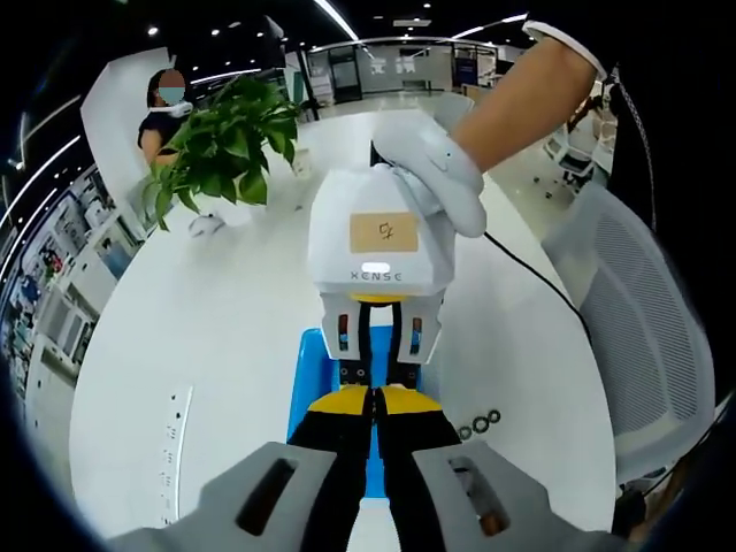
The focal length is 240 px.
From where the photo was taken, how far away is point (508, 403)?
0.212 metres

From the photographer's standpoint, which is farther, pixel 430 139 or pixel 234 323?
pixel 234 323

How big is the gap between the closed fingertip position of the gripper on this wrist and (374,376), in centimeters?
15.0

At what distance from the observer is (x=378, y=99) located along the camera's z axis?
15.591ft

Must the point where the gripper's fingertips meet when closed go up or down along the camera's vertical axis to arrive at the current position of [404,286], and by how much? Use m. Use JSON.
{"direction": "up", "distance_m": 0.055}

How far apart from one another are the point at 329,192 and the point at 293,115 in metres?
0.442

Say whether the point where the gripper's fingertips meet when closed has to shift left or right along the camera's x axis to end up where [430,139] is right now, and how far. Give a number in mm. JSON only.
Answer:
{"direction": "right", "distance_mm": 20}

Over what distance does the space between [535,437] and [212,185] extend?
0.590 meters

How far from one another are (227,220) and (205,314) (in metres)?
0.275

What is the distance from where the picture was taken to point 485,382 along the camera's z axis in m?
0.234

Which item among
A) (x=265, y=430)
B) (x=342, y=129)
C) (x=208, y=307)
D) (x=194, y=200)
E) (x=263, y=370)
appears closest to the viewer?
(x=265, y=430)

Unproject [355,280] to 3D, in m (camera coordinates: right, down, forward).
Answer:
(-0.006, 0.001, 0.093)

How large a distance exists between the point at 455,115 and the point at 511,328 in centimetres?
93.3

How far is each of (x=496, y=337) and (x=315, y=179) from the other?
0.583m

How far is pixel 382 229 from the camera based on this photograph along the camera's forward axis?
92mm

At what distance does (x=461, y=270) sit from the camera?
1.139ft

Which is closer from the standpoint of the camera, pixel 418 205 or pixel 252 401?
pixel 418 205

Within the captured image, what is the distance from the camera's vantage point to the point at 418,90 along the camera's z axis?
4607 mm

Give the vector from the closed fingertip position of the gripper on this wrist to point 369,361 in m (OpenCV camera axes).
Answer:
(-0.006, 0.003, 0.056)

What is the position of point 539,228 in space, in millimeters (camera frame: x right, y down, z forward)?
(1197, -357, 1418)

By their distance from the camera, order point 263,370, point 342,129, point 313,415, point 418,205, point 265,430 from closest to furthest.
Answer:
point 313,415, point 418,205, point 265,430, point 263,370, point 342,129

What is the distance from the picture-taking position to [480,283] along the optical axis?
0.327 meters

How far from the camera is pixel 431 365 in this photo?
260 millimetres

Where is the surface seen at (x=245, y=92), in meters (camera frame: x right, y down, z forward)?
(-0.257, -0.375, 0.332)

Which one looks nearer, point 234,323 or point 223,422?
point 223,422

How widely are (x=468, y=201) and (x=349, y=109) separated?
17.133 ft

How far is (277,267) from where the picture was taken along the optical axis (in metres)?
0.401
